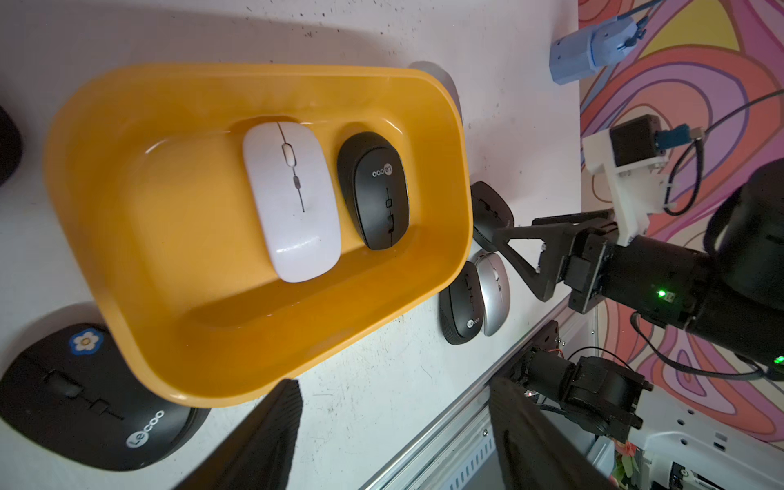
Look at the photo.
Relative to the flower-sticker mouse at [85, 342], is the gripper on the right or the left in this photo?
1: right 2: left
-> 1
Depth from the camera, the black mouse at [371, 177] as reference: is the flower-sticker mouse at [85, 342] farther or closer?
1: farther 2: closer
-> 2
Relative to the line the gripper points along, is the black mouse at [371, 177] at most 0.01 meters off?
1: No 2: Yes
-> 1
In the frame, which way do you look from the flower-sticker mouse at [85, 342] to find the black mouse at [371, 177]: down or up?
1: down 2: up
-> 2
